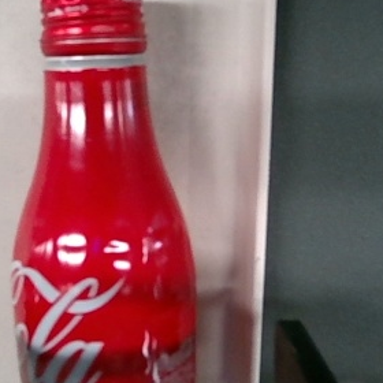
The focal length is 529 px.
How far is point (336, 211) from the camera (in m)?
0.18
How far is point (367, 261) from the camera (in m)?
0.18
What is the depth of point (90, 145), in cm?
13.7
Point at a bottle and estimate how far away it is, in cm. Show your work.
Position in the image: (108, 231)
Opposite edges: (18, 228), (185, 228)
Span in pixels = 185 - 18 = 167 px
Real span ≈ 4.6 cm
Distance from the camera = focal length × real span / span in pixels = 529 × 4.6 / 167 = 14.6 cm
